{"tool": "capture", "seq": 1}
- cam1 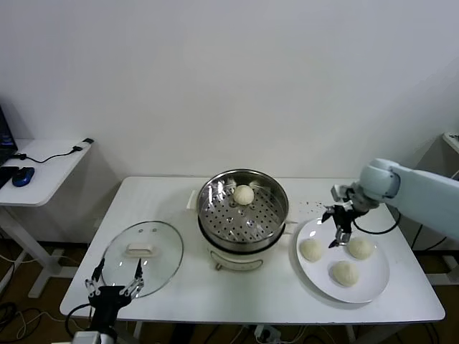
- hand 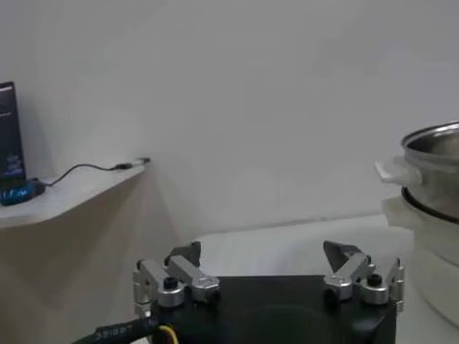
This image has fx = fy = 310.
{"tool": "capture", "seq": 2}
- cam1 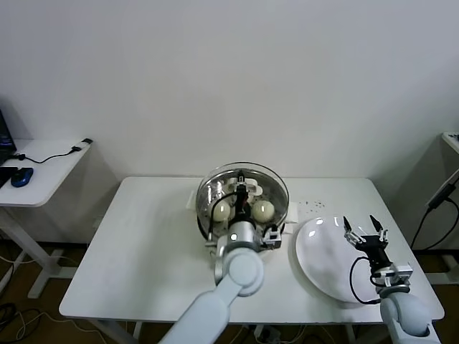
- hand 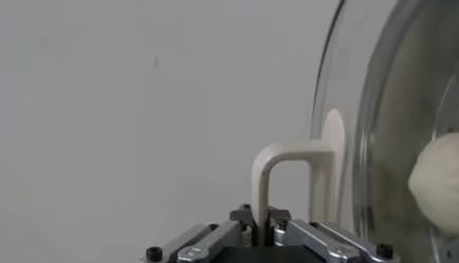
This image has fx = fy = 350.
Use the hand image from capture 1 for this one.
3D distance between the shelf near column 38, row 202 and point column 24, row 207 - 2.5 cm
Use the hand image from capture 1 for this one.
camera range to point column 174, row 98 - 72.2 cm
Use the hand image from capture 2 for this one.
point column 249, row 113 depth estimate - 50.9 cm
